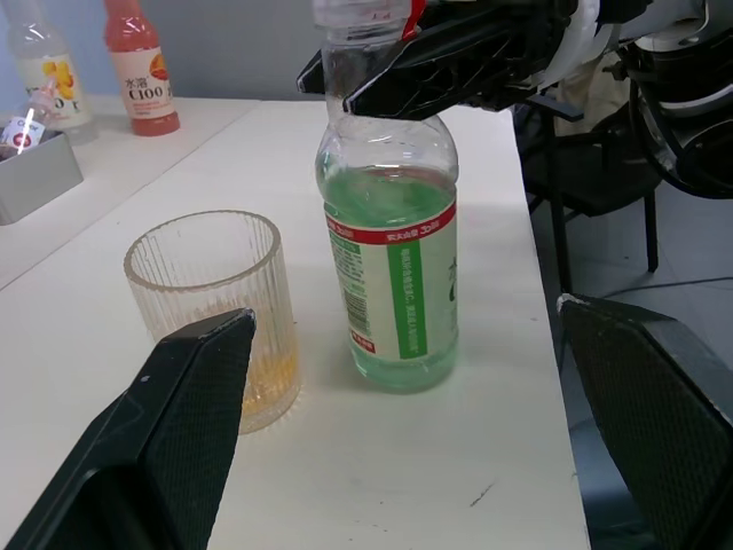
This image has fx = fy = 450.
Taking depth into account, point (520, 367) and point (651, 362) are 19.2cm apart.
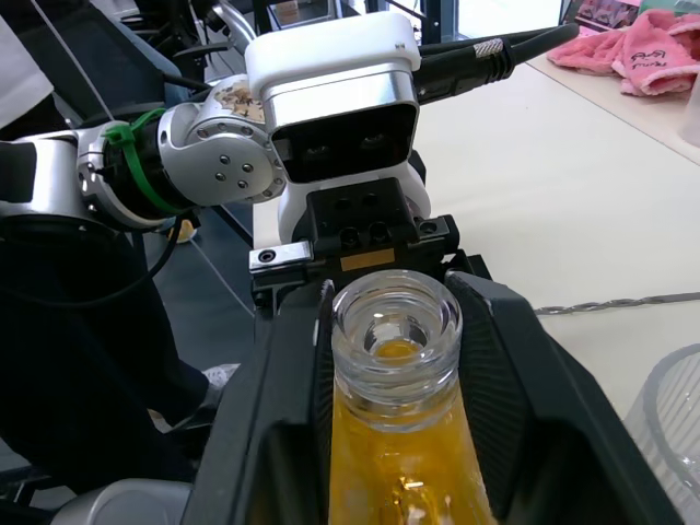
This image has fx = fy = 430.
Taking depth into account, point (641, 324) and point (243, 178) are 24.8cm apart.
